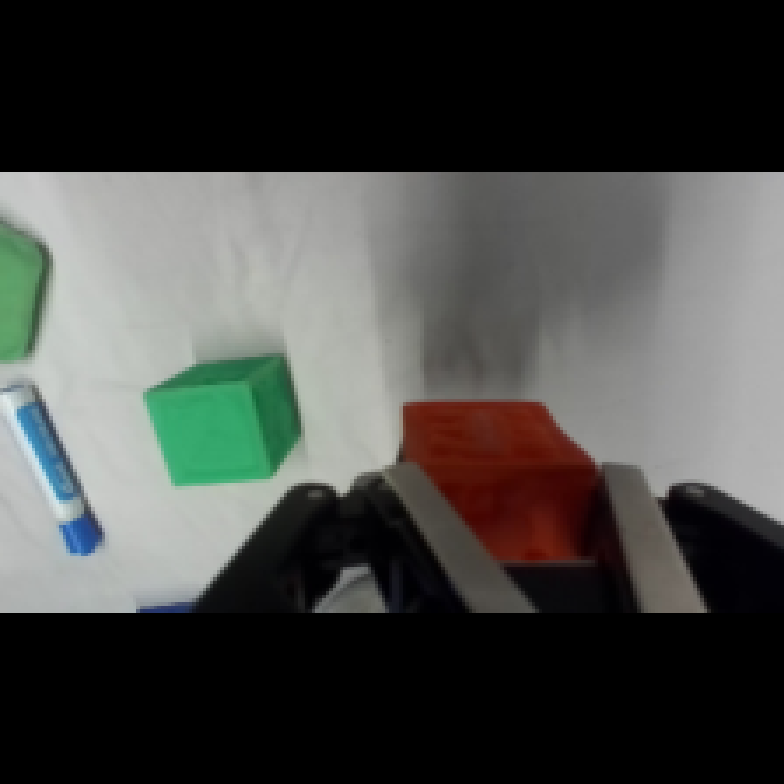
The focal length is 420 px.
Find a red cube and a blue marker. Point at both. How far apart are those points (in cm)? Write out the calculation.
Red cube: at (488, 453), depth ≈ 12.0 cm
Blue marker: at (50, 470), depth ≈ 27.0 cm
Gap in the image plane ≈ 24.7 cm
Depth gap = 27.0 − 12.0 = 15.0 cm
Distance = √(gap in the image plane² + depth gap²) = √(24.7² + 15.0²) = 28.9 cm
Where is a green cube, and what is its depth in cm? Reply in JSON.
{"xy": [222, 418], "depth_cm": 20.9}
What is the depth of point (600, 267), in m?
0.219
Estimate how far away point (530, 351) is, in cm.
23.6
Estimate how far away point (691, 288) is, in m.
0.219
